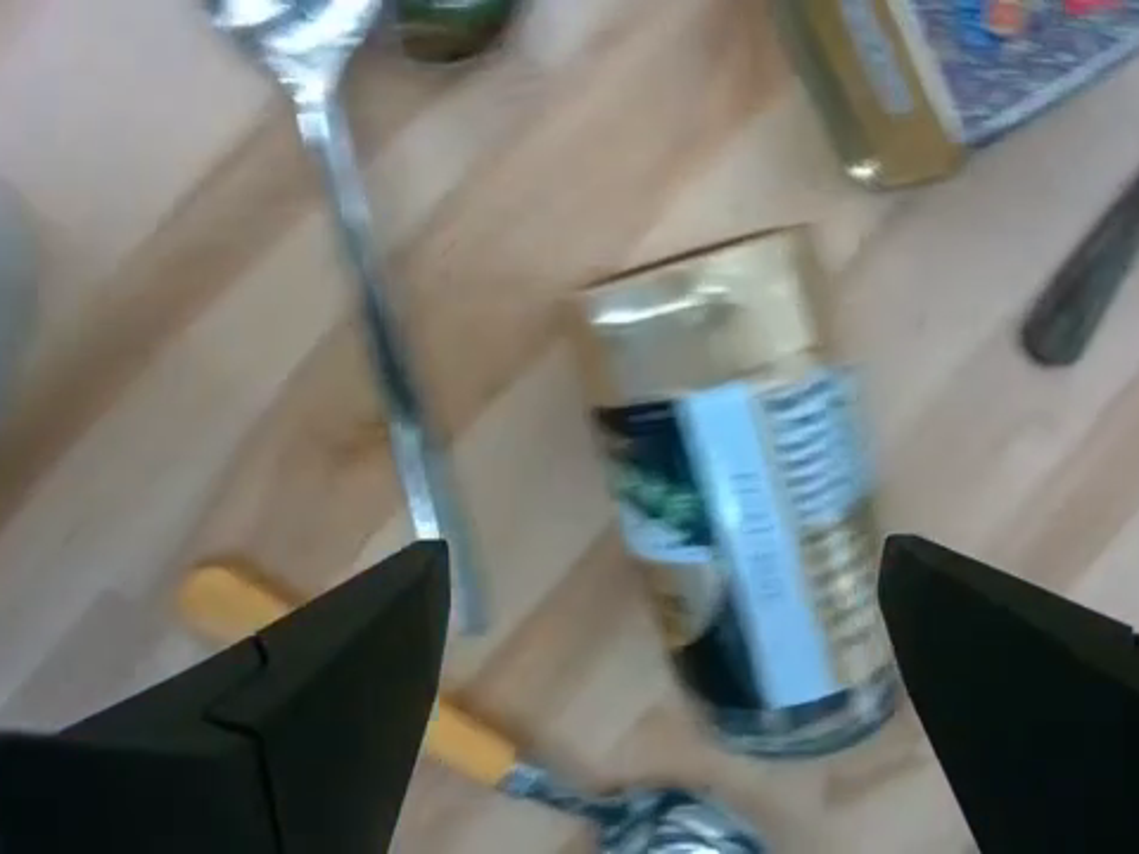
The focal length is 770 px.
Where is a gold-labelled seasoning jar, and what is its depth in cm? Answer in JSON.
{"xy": [724, 402], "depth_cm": 14.5}
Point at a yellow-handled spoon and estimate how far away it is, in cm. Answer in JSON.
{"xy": [663, 819], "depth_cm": 22.4}
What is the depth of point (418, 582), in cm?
9.2
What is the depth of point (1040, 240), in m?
0.21
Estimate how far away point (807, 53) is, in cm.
18.5
